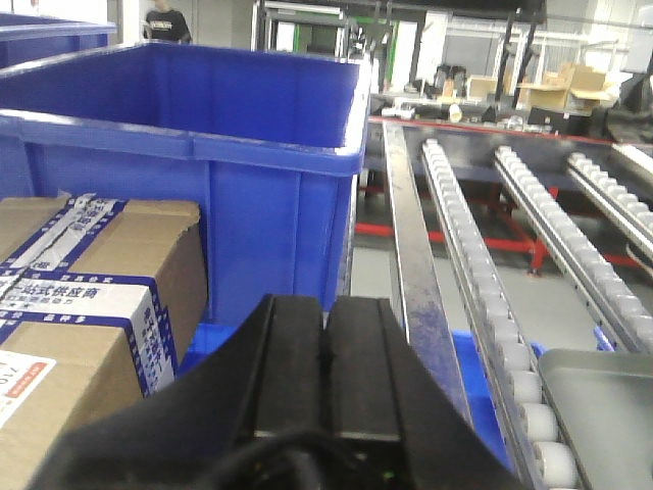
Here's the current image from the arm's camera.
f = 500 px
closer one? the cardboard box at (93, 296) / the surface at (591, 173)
The cardboard box at (93, 296) is nearer the lens.
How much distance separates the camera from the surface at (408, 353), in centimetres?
9.8 cm.
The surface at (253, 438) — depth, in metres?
The camera is 0.072 m from the surface at (253, 438).
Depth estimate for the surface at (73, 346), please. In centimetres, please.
Roughly 24.7 cm.
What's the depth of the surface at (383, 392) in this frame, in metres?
Its depth is about 0.084 m.
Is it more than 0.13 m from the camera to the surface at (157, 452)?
no
